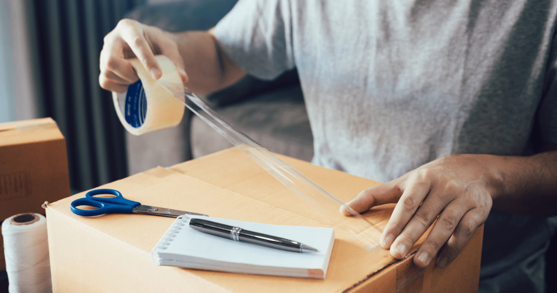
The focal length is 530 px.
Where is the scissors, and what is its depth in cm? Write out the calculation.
Position in the image: (119, 206)
Edge pixels: (72, 201), (208, 216)
Apparent size = sqrt((208 - 72)**2 + (216 - 201)**2) = 137 px
True size ~ 15.1 cm
Distance = focal length * true size / apparent size = 530 * 15.1 / 137 = 58.4 cm
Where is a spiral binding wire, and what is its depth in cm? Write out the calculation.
Position in the image: (169, 236)
Edge pixels: (151, 259), (184, 215)
Apparent size = sqrt((184 - 151)**2 + (259 - 215)**2) = 55 px
True size ~ 5.4 cm
Distance = focal length * true size / apparent size = 530 * 5.4 / 55 = 52.0 cm
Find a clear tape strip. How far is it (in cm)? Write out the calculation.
Position in the image: (282, 171)
Edge pixels: (160, 79), (379, 246)
Apparent size = sqrt((379 - 160)**2 + (246 - 79)**2) = 275 px
True size ~ 32.7 cm
Distance = focal length * true size / apparent size = 530 * 32.7 / 275 = 63.0 cm
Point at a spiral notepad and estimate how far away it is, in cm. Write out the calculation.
Position in the image: (244, 253)
Edge pixels: (156, 246), (329, 254)
Apparent size = sqrt((329 - 156)**2 + (254 - 246)**2) = 173 px
True size ~ 15.8 cm
Distance = focal length * true size / apparent size = 530 * 15.8 / 173 = 48.4 cm
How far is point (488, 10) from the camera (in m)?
0.795
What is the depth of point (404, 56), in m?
0.890
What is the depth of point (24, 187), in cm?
70.3
